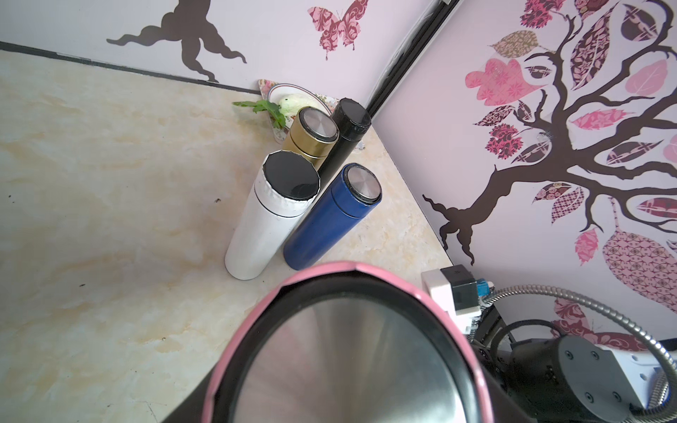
### From the camera's point of view, does the plate near (280, 90) need to move closer or farther to get to the dark lid near (290, 173)?
closer

### Is the dark lid near (290, 173) too wide to fit between gripper fingers opened all the way to 100 mm? Reply YES or NO.
NO

### quick one: in the image, would the plate near (280, 90) go down or up to get to the dark lid near (290, 173)?
down

